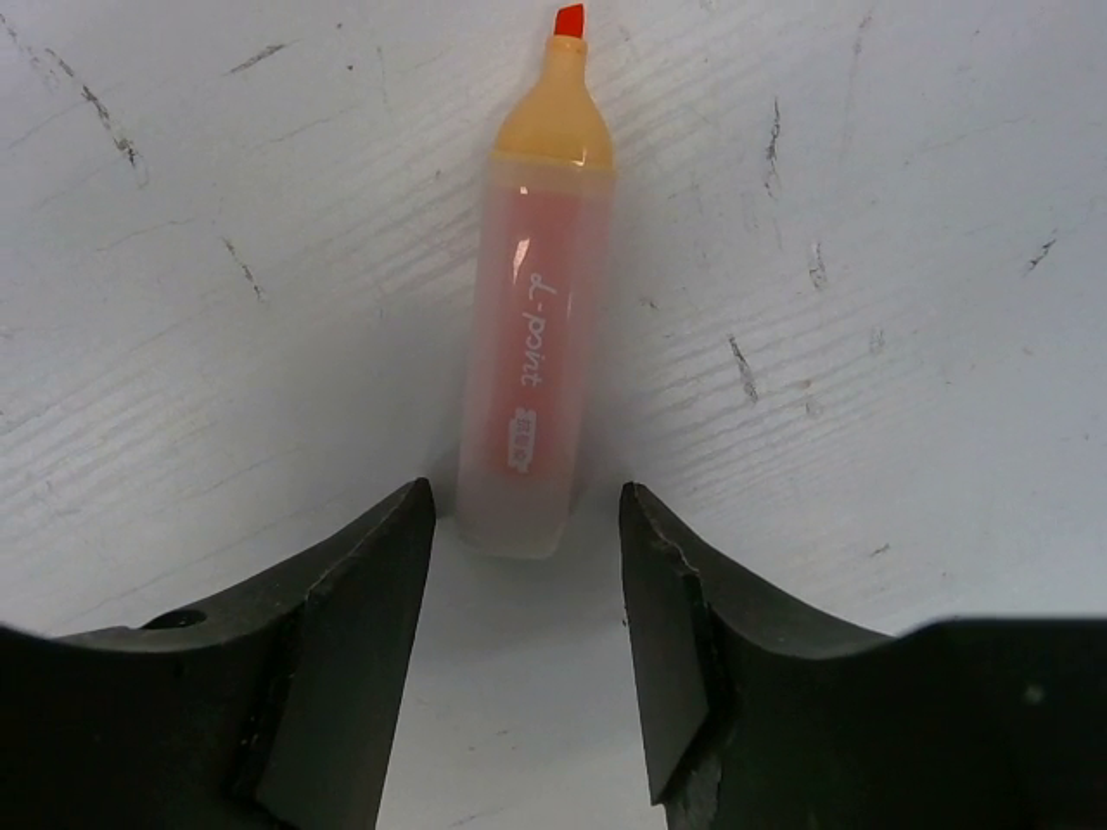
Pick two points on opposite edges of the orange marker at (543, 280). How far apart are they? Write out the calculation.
Real size ≈ 2.4 cm
Edges: (478, 273), (600, 287)
Size in pixels = √((600 - 478)² + (287 - 273)²) = 123 px
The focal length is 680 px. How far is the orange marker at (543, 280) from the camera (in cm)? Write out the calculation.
Distance = focal length × real size / size in pixels = 680 × 2.4 / 123 = 13.3 cm
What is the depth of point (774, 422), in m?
0.146
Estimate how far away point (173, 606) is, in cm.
15.8
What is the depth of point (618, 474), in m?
0.149
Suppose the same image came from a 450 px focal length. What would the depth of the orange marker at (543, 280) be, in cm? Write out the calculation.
Distance = focal length × real size / size in pixels = 450 × 2.4 / 123 = 8.8 cm
